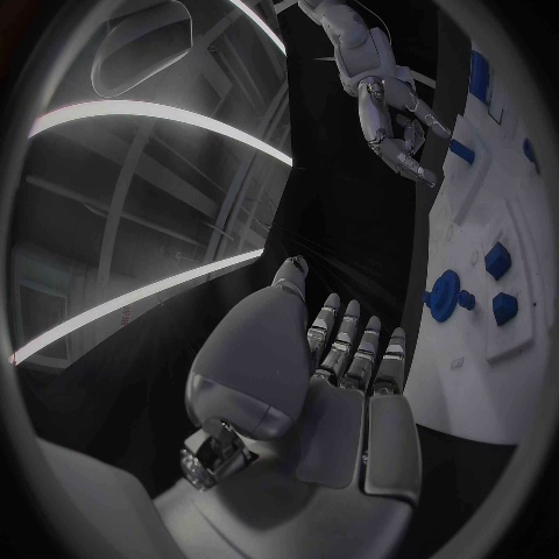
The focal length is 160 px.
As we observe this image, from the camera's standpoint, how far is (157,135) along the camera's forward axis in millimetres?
1364
